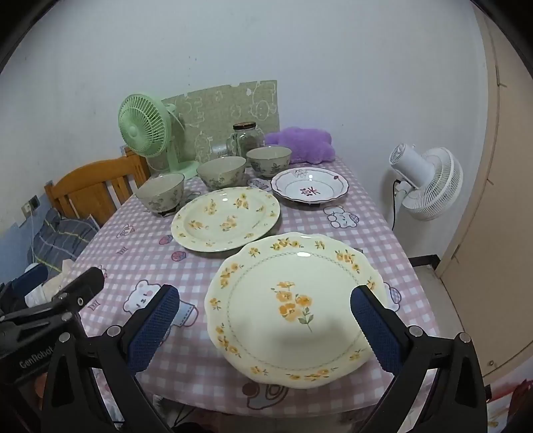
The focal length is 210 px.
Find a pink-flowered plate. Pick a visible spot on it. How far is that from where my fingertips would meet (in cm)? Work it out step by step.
Where the fingertips would meet: pixel (266, 285), depth ≈ 12.9 cm
Pink-flowered plate: pixel (302, 184), depth ≈ 49.4 cm
Forward = object depth - fingertip depth = 49.4 - 12.9 = 36.5 cm
Right of the fingertips ≈ 9.2 cm
Down from the fingertips ≈ -14.6 cm
Straight-line distance = √(forward² + right² + down²) = √(36.5² + 9.2² + (-14.6)²) = 40.4 cm
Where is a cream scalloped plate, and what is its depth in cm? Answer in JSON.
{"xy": [280, 319], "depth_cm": 22.6}
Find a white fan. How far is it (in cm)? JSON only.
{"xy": [430, 187], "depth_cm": 49.2}
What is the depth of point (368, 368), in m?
0.163
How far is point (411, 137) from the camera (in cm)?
61.1
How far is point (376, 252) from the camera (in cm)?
30.0
